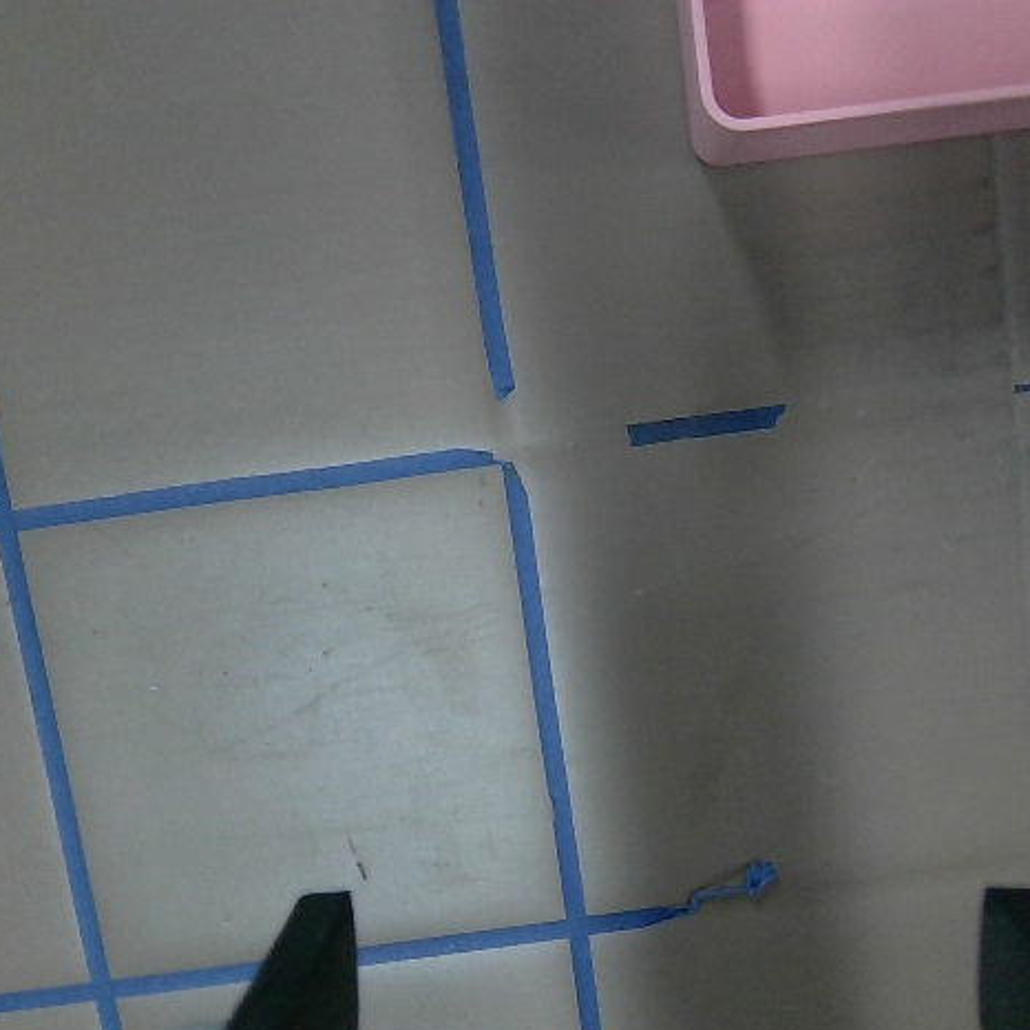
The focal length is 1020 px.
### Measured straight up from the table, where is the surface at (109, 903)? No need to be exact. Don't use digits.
Zero millimetres.

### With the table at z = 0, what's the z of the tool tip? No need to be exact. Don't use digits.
Three hundred thirty millimetres.

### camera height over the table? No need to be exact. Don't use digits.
Four hundred eighty-one millimetres.

